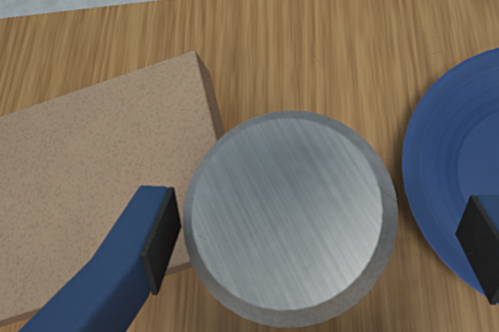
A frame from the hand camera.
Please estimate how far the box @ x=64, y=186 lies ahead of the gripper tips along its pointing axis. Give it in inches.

3.4 inches

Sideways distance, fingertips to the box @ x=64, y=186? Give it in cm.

14.0 centimetres left

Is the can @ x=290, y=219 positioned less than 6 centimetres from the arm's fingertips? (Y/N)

Y

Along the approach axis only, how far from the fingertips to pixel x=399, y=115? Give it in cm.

12.5 centimetres

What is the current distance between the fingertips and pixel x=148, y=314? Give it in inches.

6.3 inches

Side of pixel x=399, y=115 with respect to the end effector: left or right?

Right

